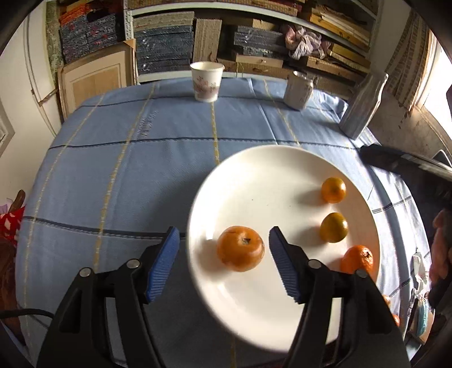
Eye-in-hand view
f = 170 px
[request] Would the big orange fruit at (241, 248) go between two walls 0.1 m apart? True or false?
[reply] True
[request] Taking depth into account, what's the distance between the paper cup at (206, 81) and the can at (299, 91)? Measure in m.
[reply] 0.217 m
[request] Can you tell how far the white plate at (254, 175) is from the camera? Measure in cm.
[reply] 22.3 cm
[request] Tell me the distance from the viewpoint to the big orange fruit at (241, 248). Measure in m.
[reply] 0.140 m
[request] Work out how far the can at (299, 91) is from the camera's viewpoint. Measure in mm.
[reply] 341 mm
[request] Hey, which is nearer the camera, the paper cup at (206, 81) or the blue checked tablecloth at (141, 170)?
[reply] The blue checked tablecloth
